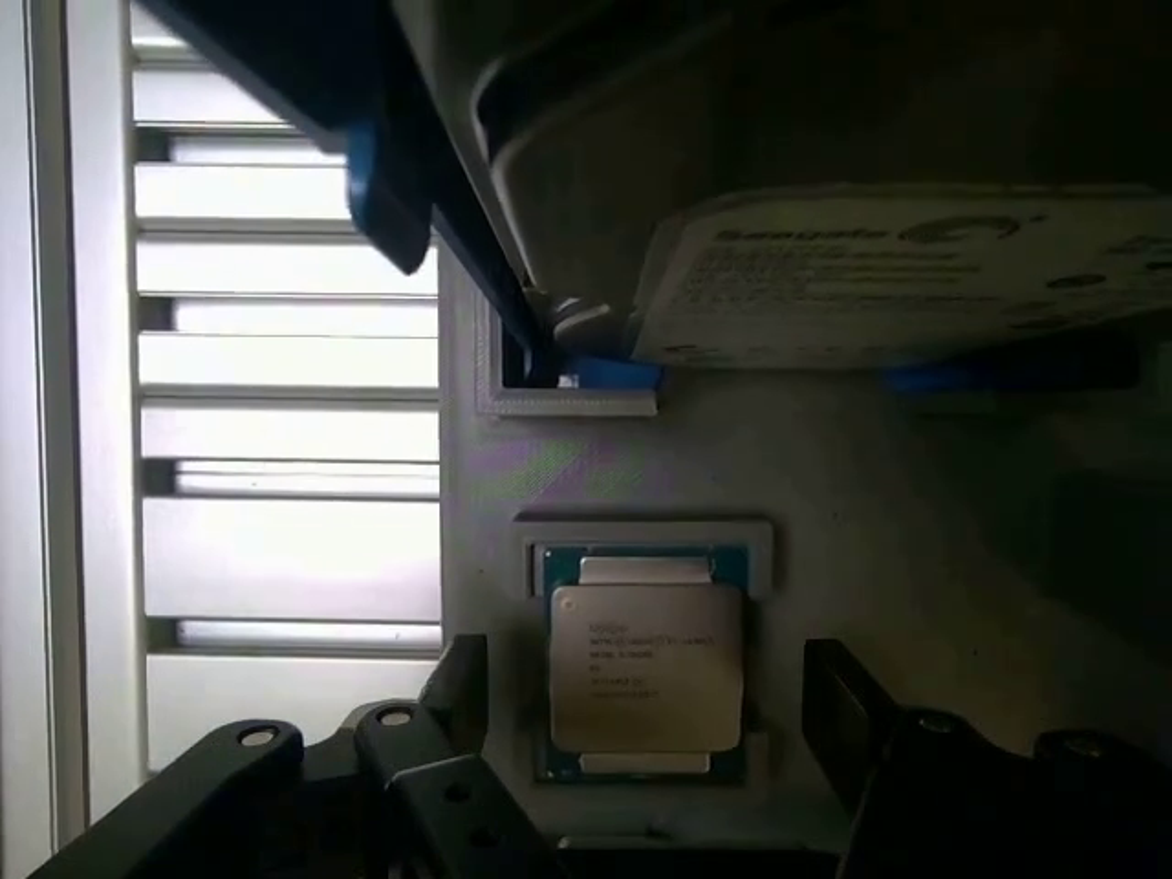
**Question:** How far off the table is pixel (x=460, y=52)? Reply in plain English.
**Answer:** Its height is 13.6 centimetres.

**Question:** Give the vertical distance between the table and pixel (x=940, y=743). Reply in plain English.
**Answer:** Its height is 7.2 centimetres.

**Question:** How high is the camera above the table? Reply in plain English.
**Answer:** It's 17.1 centimetres up.

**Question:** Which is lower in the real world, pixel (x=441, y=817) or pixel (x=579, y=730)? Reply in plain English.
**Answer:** Pixel (x=579, y=730) is lower.

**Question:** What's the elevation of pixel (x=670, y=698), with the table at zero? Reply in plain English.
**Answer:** Its height is 1.6 centimetres.

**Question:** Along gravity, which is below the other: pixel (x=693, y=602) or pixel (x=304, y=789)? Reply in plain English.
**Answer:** Pixel (x=693, y=602) is lower.

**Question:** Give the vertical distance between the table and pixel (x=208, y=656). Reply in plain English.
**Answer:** It's 0.0 centimetres up.

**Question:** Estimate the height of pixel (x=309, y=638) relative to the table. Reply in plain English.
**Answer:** Its height is 0.0 centimetres.

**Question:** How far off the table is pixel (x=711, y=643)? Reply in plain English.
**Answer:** Its height is 1.6 centimetres.

